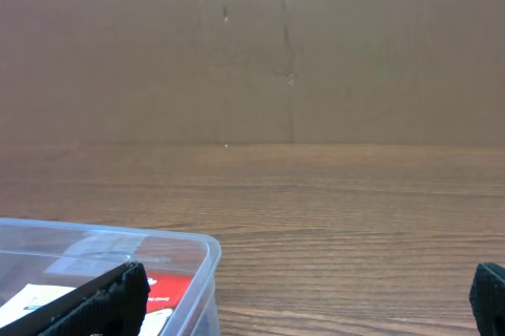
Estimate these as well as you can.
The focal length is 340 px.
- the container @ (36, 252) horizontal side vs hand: Left.
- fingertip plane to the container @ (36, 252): 15.8 centimetres.
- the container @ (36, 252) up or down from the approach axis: Down.
